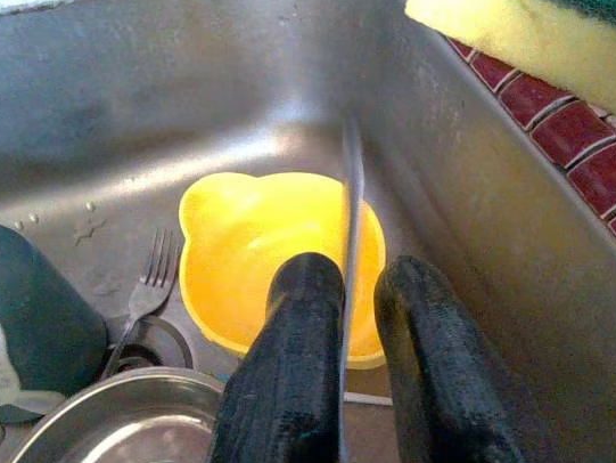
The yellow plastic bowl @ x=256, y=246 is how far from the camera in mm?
255 millimeters
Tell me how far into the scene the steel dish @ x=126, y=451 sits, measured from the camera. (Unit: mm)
237 millimeters
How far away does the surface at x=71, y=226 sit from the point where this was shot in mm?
318 millimeters
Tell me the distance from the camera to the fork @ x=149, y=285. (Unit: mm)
295 millimeters
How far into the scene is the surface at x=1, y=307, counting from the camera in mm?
205 millimeters
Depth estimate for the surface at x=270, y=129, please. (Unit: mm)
324 millimeters
